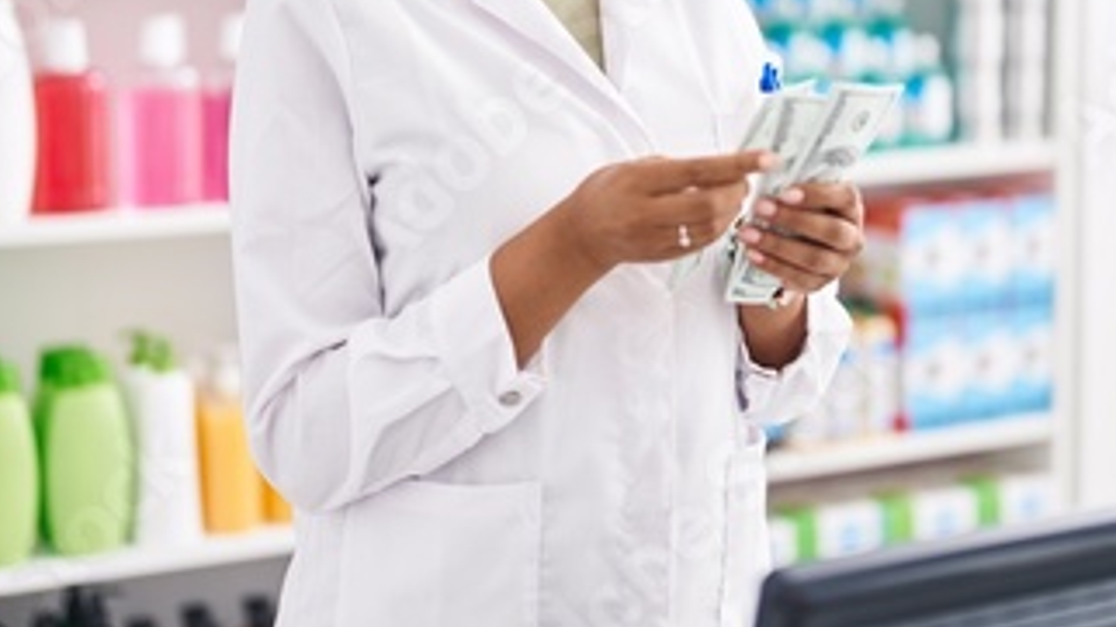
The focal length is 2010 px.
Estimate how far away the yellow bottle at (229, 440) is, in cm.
305.9
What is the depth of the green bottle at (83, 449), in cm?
293.4
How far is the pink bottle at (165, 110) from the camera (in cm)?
302.3
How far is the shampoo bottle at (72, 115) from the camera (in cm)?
295.1
